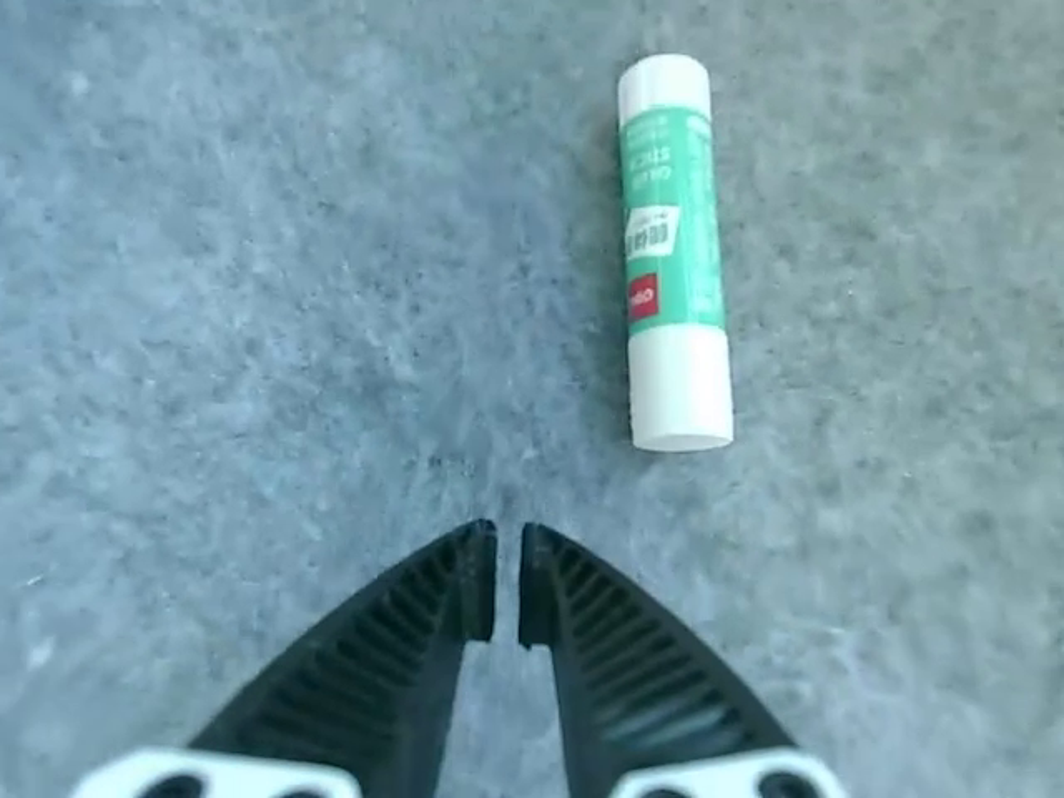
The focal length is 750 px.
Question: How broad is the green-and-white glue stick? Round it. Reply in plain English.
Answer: Just about 2 centimeters.

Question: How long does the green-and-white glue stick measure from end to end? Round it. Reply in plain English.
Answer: Estimated 9 centimeters.

